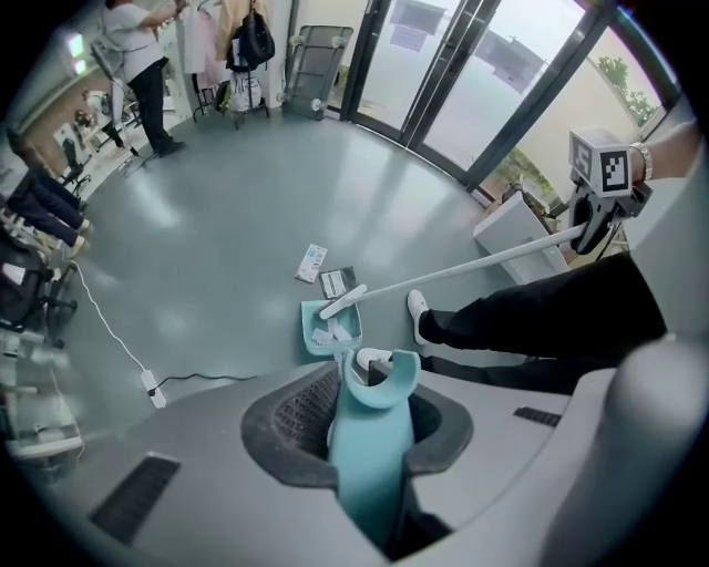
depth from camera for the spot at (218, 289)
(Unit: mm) 661mm
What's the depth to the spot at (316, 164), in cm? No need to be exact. 109cm
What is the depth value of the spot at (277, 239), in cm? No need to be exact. 82cm
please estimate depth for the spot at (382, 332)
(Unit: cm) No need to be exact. 78cm
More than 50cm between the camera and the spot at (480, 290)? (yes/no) yes
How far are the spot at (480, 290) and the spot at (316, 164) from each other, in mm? 1538mm
